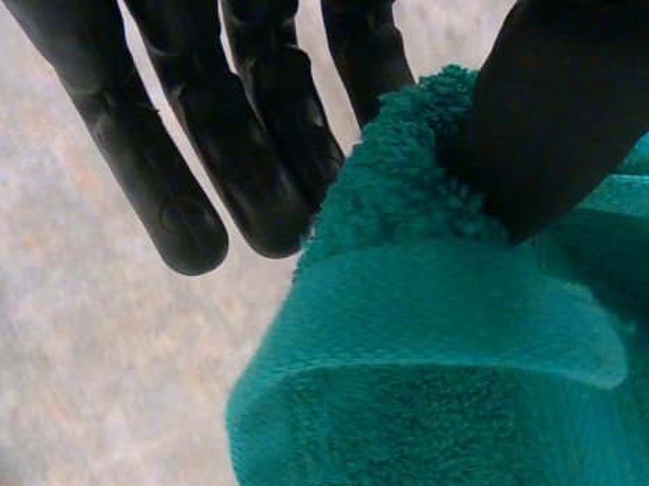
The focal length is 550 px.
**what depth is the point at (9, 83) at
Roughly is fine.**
Roughly 65 cm.

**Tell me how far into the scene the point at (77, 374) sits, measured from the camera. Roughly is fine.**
Depth: 67 cm.

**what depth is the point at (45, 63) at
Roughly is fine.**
It's 65 cm away.

